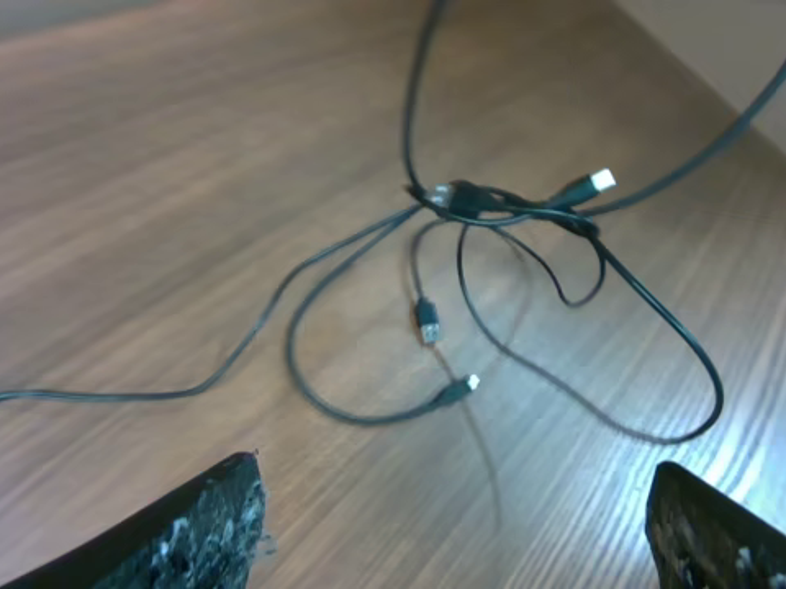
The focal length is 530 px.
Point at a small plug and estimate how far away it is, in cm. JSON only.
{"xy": [426, 319], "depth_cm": 39.8}
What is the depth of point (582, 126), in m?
0.599
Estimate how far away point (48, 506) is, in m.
0.265
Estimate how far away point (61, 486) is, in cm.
27.1
